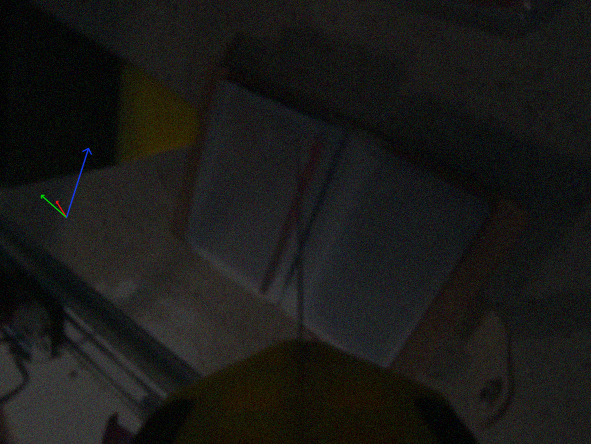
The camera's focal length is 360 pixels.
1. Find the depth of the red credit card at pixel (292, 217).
About 16.9cm from the camera.
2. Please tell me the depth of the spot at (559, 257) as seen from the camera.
About 13.0cm.
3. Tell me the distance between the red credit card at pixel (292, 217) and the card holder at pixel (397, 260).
Approximately 5.1cm.
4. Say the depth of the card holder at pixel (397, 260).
Close to 15.1cm.
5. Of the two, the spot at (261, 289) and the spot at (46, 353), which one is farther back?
The spot at (46, 353) is the more distant one.
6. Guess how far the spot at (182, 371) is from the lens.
Somewhere near 27.3cm.
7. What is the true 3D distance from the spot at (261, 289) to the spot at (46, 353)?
About 32.2cm.
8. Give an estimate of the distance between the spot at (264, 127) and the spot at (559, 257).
roughly 12.8cm
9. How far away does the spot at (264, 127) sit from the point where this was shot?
That's 16.5cm.
